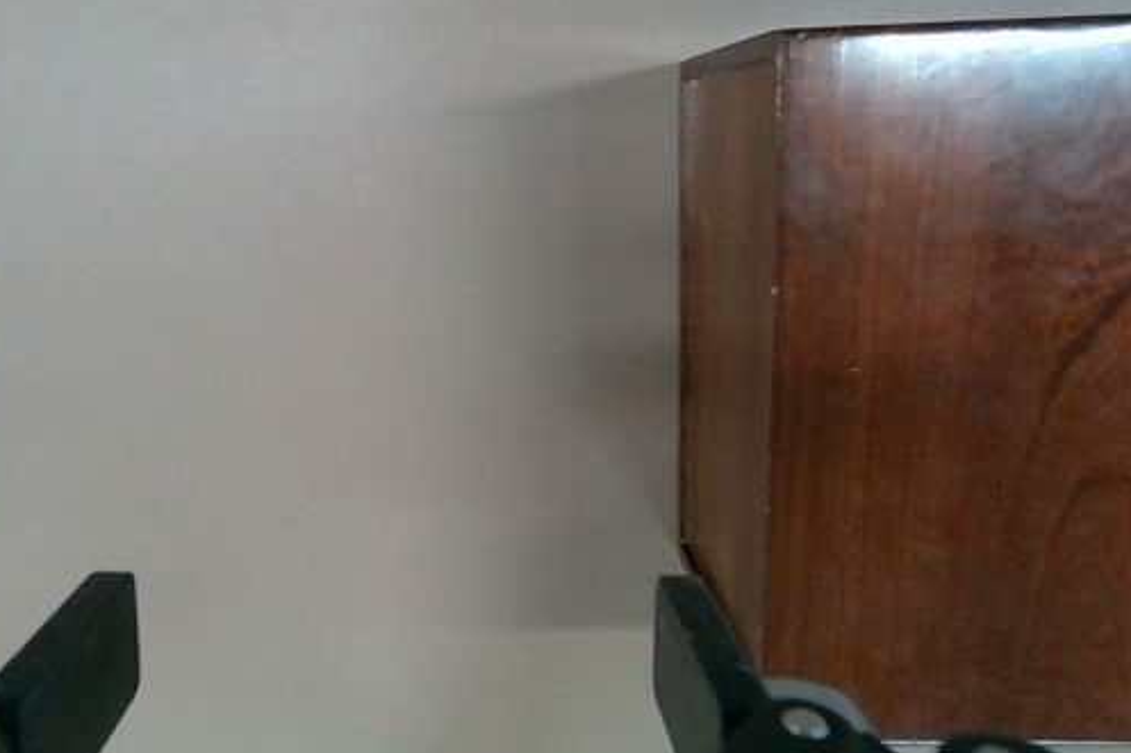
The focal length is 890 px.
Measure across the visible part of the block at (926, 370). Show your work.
Physical size ≈ 33.8 cm
Edge pixels: (926, 26), (926, 735)
Size in the image = 735 - 26 = 709 px
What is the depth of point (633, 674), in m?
0.67
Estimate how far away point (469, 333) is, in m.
0.62
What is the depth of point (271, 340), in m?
0.63
